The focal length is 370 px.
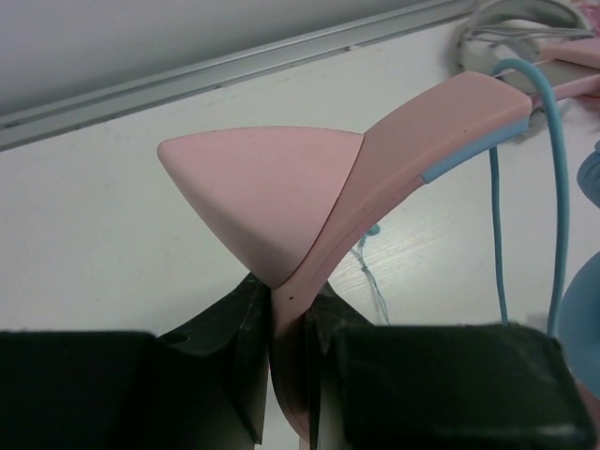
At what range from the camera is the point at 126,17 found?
0.432 meters

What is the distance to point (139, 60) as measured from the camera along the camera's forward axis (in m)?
0.500

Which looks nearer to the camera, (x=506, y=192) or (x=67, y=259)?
(x=67, y=259)

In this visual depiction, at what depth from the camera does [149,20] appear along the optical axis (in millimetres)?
449

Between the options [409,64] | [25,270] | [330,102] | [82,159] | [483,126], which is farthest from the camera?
[409,64]

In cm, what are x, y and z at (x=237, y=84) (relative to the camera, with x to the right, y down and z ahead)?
(-9.0, -20.2, 50.8)

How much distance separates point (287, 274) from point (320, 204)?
0.022m

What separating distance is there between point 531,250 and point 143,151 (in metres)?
0.547

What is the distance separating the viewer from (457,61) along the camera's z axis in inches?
22.17

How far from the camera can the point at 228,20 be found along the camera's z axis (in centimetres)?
49.8

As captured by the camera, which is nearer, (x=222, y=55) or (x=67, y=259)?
(x=67, y=259)

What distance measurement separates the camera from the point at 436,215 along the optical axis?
508 mm

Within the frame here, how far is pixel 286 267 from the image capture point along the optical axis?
9.5 cm

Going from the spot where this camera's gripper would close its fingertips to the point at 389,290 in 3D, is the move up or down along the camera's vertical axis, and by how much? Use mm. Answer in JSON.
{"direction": "down", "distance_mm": 61}

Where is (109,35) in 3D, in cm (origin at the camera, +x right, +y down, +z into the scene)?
(-23.8, -24.0, 44.5)

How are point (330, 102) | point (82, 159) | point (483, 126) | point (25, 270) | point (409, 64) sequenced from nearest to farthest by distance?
point (483, 126) → point (25, 270) → point (82, 159) → point (330, 102) → point (409, 64)

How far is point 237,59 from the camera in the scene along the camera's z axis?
53.7 cm

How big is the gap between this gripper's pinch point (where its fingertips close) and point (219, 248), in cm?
32.1

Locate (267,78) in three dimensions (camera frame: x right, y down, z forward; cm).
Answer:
(-4.9, -21.5, 51.7)

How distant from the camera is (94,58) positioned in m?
0.468

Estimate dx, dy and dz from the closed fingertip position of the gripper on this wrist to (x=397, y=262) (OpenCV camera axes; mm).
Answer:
(131, 27, 335)

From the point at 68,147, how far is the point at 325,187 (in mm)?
482

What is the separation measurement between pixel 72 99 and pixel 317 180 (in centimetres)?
53.4

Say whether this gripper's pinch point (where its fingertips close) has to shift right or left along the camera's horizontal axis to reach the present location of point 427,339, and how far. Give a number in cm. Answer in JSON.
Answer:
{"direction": "right", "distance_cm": 1.7}

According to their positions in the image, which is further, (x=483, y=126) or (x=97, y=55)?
(x=97, y=55)

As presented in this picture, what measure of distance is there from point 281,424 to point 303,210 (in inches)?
15.99

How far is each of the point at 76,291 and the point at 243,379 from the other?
0.427 metres
